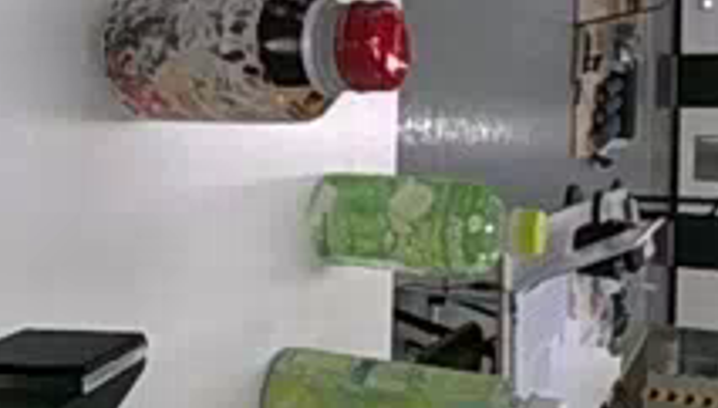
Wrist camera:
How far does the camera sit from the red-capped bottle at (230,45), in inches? 11.6 in.
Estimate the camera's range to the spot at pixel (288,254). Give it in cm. 47.8 cm.
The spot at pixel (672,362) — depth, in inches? 339.1 in.
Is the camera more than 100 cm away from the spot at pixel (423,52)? Yes.
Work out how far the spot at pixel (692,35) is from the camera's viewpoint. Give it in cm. 808.1 cm.
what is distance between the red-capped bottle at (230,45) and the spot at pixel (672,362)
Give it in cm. 938.6 cm.
